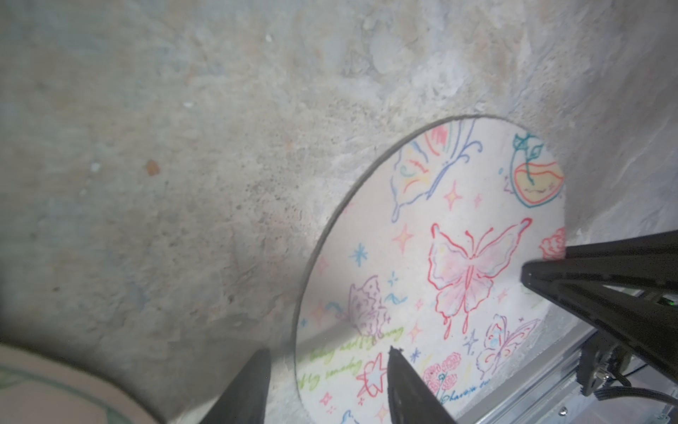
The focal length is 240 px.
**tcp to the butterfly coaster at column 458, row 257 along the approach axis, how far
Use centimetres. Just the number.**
3.7

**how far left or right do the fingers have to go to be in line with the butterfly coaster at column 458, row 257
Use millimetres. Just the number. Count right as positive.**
+65

